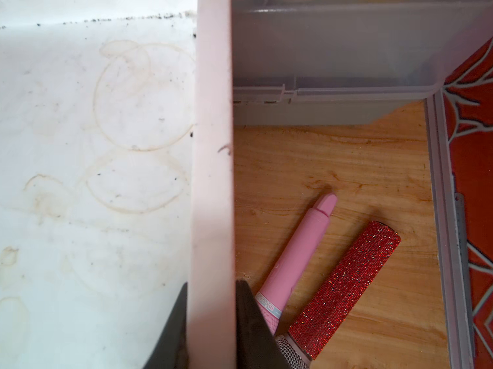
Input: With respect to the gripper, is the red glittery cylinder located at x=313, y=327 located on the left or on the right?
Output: right
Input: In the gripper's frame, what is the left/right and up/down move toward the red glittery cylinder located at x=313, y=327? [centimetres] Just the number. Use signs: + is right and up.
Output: (11.8, -19.5)
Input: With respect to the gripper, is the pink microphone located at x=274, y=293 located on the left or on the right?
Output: right
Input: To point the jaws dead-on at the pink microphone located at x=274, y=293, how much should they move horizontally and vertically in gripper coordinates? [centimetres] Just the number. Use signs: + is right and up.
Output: (7.3, -17.3)
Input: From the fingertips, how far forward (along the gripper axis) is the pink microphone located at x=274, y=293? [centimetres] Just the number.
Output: 12.5
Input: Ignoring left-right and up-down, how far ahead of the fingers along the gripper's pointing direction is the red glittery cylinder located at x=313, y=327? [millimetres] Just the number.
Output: 98
